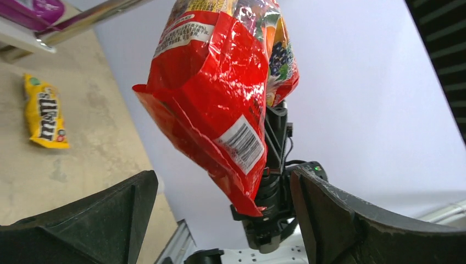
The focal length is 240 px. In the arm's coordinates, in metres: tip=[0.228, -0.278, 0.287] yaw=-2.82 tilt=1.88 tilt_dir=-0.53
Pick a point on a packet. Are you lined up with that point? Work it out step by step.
Packet: pixel (43, 112)
Where the gripper would land if lowered straight down: (224, 174)
Error right in the picture ≈ -0.170 m
Error up in the picture ≈ 0.227 m
Picture right, in the arm's axes = (cos(yaw), sin(yaw)) = (cos(-2.82), sin(-2.82)) = (-0.949, -0.316)
Picture up, in the arm's axes = (-sin(yaw), cos(yaw)) = (0.316, -0.949)
Move = error right * picture right + error up * picture up = -0.170 * (-0.949, -0.316) + 0.227 * (0.316, -0.949) = (0.233, -0.162) m
Goal = tip + move = (0.228, -0.278) + (0.233, -0.162) = (0.461, -0.440) m
Length of the move = sqrt(0.233^2 + (-0.162)^2) = 0.284 m
Lined up (within 0.02 m)? 0.284 >= 0.02, so no
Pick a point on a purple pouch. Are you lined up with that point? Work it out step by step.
Purple pouch: pixel (34, 14)
Where the gripper would land if lowered straight down: (224, 174)
Error right in the picture ≈ -0.275 m
Error up in the picture ≈ 0.182 m
Picture right, in the arm's axes = (cos(yaw), sin(yaw)) = (cos(-2.82), sin(-2.82)) = (-0.949, -0.316)
Picture up, in the arm's axes = (-sin(yaw), cos(yaw)) = (0.316, -0.949)
Move = error right * picture right + error up * picture up = -0.275 * (-0.949, -0.316) + 0.182 * (0.316, -0.949) = (0.318, -0.086) m
Goal = tip + move = (0.228, -0.278) + (0.318, -0.086) = (0.546, -0.364) m
Length of the move = sqrt(0.318^2 + (-0.086)^2) = 0.329 m
Lined up (within 0.02 m)? 0.329 >= 0.02, so no
